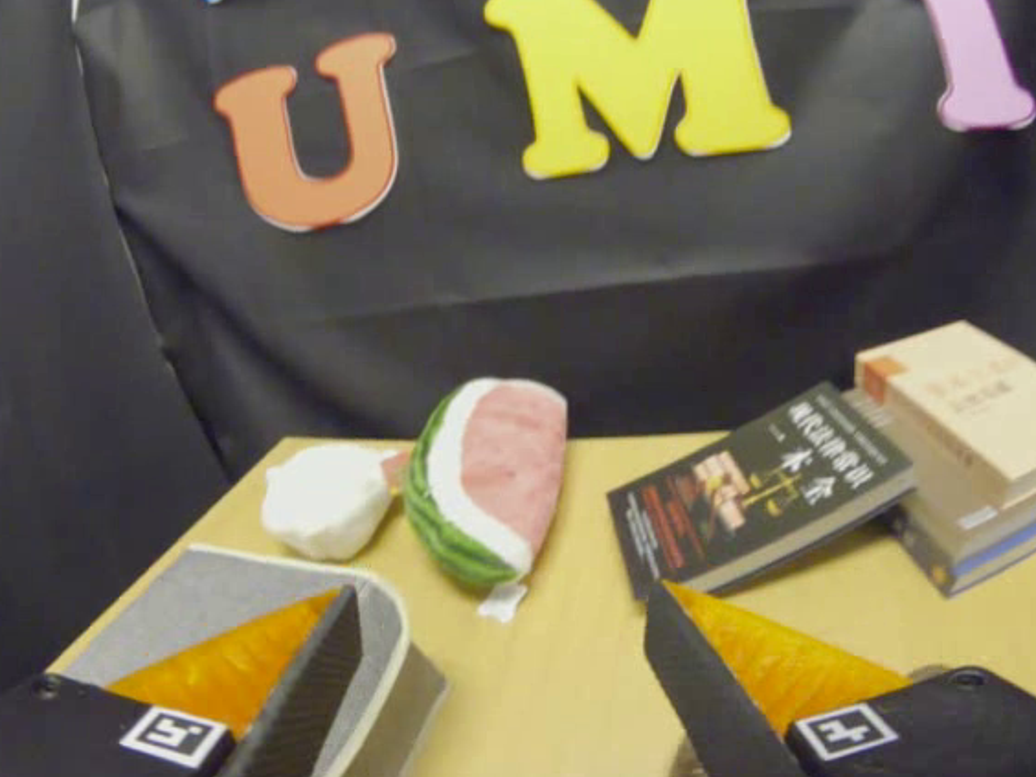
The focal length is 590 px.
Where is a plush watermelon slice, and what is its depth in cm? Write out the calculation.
Location: (489, 452)
Opposite edges: (413, 454), (556, 502)
Apparent span = sqrt((556 - 413)^2 + (502 - 454)^2) = 151 px
Physical span ≈ 14.6 cm
Depth = focal length * physical span / apparent span = 590 * 14.6 / 151 = 57.0 cm
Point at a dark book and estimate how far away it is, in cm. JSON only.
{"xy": [807, 471], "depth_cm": 46.4}
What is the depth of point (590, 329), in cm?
82.6
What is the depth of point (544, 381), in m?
0.870
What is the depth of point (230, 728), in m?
0.067
